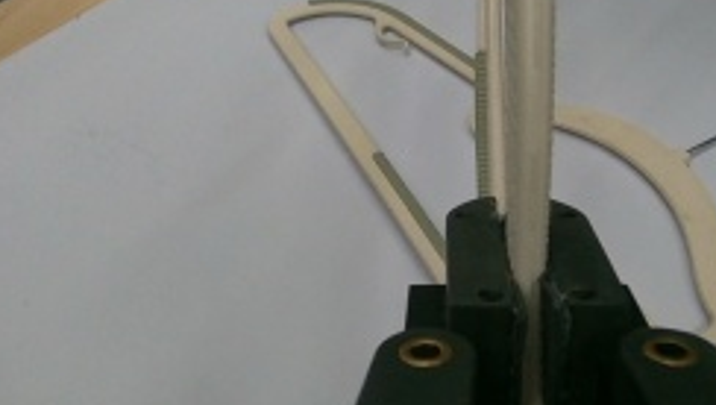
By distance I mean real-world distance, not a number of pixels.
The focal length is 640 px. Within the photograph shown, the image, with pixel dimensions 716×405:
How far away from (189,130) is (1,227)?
0.096 metres

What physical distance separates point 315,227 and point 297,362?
64 mm

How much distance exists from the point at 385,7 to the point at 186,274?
191 mm

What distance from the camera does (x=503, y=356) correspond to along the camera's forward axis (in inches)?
2.98

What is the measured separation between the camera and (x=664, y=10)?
0.341m

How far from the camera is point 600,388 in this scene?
71mm

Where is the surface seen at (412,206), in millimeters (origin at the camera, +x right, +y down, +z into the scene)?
(25, 2, 286)

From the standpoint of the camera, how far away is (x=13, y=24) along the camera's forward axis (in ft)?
1.504

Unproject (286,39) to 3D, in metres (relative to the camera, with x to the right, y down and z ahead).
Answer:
(-0.039, -0.092, 0.371)

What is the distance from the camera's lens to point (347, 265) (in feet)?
0.906

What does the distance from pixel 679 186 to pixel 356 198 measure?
0.145 m

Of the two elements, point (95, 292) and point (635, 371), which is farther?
point (95, 292)

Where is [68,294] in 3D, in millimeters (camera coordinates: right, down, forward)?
(-123, 40, 292)

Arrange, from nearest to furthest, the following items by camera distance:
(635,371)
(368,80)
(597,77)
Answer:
1. (635,371)
2. (597,77)
3. (368,80)

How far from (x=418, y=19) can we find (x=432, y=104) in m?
0.071

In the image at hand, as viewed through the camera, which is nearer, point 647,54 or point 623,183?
point 623,183

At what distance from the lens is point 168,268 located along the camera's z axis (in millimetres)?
291

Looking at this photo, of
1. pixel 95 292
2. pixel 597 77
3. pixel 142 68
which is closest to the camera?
pixel 95 292

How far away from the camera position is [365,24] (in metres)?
0.373

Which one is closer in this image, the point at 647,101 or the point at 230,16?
the point at 647,101

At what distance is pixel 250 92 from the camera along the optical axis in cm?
35.2

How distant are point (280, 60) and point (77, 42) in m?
0.127

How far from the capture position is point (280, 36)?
37.2 centimetres
